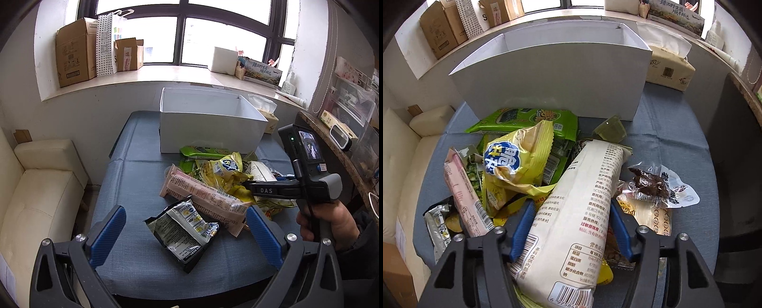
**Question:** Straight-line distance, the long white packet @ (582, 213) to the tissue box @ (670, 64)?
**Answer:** Roughly 32.7 centimetres.

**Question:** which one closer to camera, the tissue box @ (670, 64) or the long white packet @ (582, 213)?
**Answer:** Looks like the long white packet.

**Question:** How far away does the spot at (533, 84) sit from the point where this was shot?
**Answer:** 16.5 centimetres.

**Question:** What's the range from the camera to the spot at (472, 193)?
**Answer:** The spot at (472, 193) sits about 13.3 centimetres away.

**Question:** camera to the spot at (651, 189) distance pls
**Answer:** Maybe 13.2 centimetres.

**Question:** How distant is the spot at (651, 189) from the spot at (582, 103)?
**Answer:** Around 14.0 centimetres.

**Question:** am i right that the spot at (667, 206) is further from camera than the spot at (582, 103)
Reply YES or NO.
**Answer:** NO

